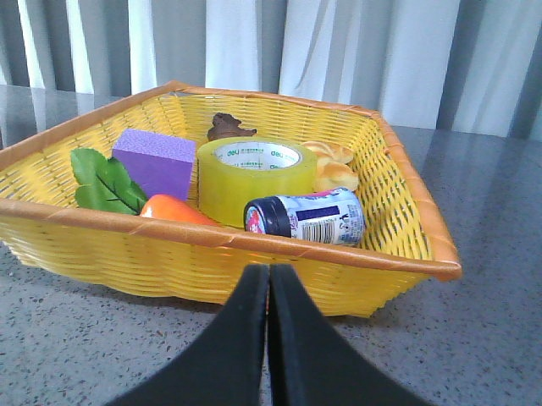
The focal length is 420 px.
**I'm trying to figure out if the purple block at <157, 159> or the point at <168, 373> is closer to the camera. Which? Return JSON.**
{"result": "point at <168, 373>"}

**Need to know how much deeper the point at <362, 57> is than the point at <176, 338>. [metres] Return JSON.**
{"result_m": 0.454}

**Is the point at <69, 271> nearer to the camera than the yellow woven basket at <399, 189>, or the other way round? Return JSON.**
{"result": "point at <69, 271>"}

